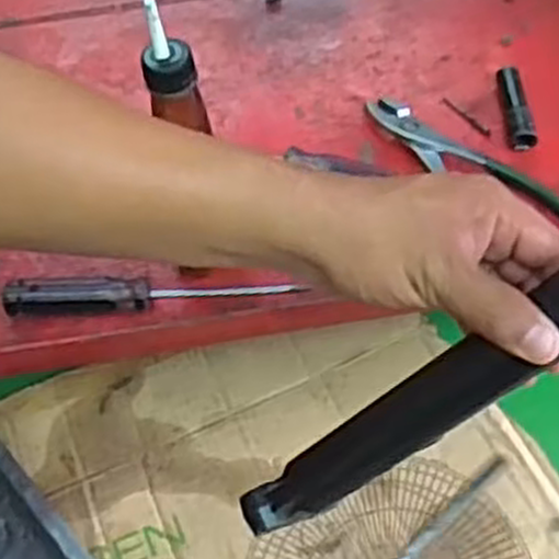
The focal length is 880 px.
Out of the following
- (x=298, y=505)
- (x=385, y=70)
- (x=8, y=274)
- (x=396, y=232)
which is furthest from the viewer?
(x=385, y=70)

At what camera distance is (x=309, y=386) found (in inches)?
29.59

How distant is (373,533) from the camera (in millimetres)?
681

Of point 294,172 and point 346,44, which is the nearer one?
point 294,172

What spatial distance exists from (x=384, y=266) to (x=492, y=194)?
63 millimetres

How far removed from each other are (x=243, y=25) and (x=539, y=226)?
46.3 cm

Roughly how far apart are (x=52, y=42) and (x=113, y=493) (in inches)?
16.15

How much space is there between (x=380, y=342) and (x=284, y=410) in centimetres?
10.0

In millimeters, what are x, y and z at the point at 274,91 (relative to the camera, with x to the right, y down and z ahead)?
(-4, -162, 748)

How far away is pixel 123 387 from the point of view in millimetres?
760

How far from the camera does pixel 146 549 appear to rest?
2.253 ft

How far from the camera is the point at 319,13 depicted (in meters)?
0.80

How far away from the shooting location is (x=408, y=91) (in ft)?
2.41

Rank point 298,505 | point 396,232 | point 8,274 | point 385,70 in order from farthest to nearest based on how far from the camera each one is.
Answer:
point 385,70 → point 8,274 → point 298,505 → point 396,232

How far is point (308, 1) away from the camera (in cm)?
80.6

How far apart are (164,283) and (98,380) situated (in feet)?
0.51

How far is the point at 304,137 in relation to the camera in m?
0.71

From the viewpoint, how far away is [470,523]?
0.67 metres

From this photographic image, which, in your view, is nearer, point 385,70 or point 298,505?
point 298,505

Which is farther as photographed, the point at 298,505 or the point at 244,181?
the point at 298,505

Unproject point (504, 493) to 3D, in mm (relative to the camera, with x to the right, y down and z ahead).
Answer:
(172, 163, 680)

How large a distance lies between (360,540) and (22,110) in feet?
1.43

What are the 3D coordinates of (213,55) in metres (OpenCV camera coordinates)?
(-0.059, -0.201, 0.776)
